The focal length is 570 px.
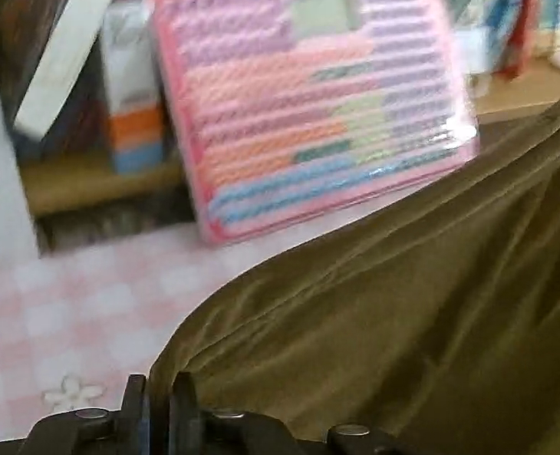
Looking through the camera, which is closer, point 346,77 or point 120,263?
point 120,263

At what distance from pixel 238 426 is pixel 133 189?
0.39 m

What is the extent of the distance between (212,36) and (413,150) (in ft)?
0.72

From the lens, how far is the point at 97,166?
472 mm

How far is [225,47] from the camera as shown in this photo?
0.44 metres

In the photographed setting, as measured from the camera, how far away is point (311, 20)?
0.47 meters

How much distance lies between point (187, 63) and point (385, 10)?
0.21 metres

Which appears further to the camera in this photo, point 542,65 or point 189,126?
point 542,65

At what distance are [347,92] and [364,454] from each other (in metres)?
0.44

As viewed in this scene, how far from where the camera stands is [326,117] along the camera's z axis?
487 millimetres

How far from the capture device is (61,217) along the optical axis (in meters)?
0.48

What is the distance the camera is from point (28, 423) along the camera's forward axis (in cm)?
30.3

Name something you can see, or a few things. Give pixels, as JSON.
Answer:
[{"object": "olive garment", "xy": [433, 303]}]

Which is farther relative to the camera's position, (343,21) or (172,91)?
(343,21)

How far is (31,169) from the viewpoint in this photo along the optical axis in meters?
0.47

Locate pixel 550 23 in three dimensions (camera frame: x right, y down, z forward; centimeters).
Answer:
(40.8, -29.4, 73.8)

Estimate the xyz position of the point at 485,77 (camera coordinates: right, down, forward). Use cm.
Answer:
(25.0, -17.5, 63.8)

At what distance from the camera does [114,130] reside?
0.44m
